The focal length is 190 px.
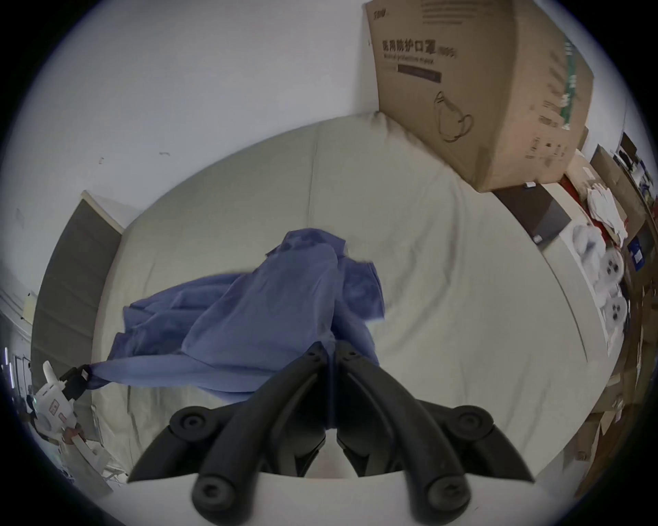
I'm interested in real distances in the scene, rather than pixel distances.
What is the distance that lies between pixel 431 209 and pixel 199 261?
19.52 inches

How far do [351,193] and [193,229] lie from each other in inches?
16.47

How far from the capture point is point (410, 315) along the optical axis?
24.4 centimetres

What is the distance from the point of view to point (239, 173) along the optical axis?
0.53 meters

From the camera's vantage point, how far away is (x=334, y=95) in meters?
0.57

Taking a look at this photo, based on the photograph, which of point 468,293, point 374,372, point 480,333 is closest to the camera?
point 374,372

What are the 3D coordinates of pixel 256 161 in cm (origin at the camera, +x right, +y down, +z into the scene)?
(-23.5, -33.4, 55.3)

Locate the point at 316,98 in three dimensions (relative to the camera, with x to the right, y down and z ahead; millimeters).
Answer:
(-48, -632, 571)

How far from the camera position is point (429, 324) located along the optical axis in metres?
0.23

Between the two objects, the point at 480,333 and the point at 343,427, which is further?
the point at 480,333

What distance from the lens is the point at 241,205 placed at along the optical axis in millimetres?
438

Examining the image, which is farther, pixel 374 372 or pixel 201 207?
pixel 201 207

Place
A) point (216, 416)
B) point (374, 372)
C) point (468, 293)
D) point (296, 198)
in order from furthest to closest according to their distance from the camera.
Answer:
point (296, 198), point (468, 293), point (374, 372), point (216, 416)

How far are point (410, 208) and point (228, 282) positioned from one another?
0.36m

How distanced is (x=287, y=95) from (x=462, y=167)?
641mm

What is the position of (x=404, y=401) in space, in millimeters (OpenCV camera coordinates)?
(26, 48, 54)

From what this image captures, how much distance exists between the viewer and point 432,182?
36.2 cm

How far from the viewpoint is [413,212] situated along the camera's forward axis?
1.081ft

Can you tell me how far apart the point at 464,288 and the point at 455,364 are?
0.367 feet

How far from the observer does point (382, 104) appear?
1.944 feet

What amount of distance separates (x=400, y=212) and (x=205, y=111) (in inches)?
30.62

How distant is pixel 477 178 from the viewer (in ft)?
1.05

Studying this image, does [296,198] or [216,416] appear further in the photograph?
[296,198]
